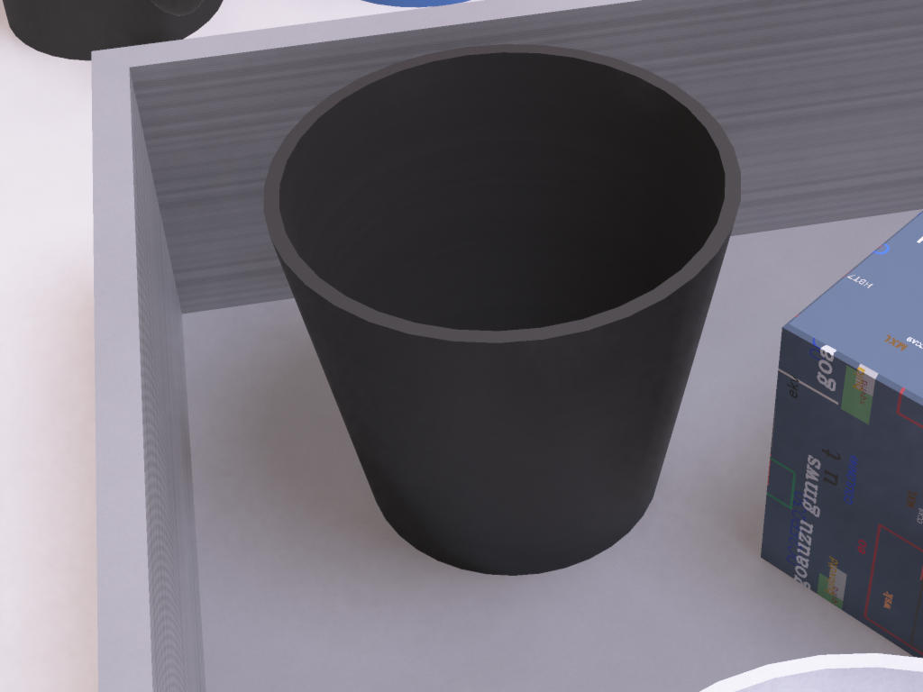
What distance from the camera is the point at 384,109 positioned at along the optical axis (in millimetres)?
375

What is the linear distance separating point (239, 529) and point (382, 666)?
0.161 feet

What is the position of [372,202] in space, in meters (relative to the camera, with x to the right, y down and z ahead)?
(-0.019, -0.030, 0.382)

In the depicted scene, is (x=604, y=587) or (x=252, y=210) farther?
(x=252, y=210)

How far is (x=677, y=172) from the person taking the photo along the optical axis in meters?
0.367

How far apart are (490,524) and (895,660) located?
84 millimetres

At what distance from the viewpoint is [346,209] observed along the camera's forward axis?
376 millimetres

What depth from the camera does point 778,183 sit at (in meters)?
0.442

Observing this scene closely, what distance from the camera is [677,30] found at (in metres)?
0.407

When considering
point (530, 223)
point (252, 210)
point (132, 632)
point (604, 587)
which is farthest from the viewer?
point (252, 210)

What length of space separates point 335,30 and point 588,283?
78mm

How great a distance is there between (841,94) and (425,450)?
5.84 inches

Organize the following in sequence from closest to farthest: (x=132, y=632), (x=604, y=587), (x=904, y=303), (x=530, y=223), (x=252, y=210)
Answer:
(x=132, y=632), (x=904, y=303), (x=604, y=587), (x=530, y=223), (x=252, y=210)

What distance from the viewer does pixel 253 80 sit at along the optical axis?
1.308ft

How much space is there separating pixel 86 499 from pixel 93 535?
1.1 cm

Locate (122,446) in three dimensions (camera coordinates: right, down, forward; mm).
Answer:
(-58, 17, 309)

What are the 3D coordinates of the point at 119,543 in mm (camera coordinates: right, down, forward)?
(-55, 32, 293)

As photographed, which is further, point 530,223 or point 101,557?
point 530,223

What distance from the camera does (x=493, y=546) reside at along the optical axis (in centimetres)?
36.8

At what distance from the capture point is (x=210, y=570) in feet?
1.252

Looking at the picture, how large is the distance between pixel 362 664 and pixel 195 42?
14.0cm

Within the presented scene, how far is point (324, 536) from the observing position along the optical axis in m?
0.387
